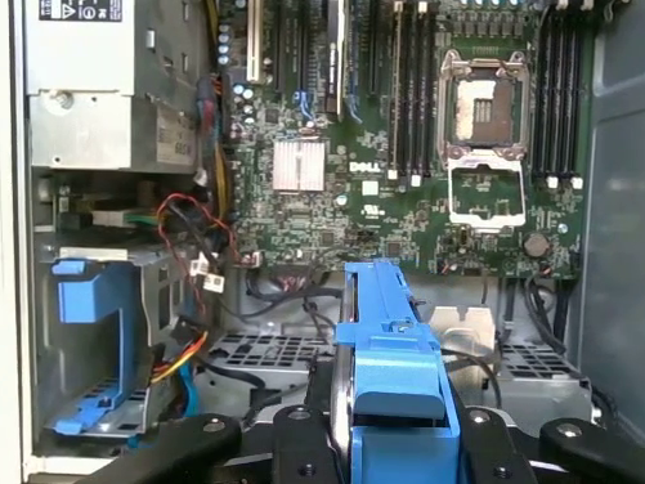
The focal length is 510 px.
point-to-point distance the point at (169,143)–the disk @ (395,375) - 30.7 centimetres
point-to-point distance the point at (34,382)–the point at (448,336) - 28.0 centimetres
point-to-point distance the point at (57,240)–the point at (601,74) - 43.9 centimetres
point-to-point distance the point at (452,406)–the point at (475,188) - 36.0 centimetres
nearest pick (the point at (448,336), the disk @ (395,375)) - the disk @ (395,375)
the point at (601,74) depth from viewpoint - 41.1 centimetres
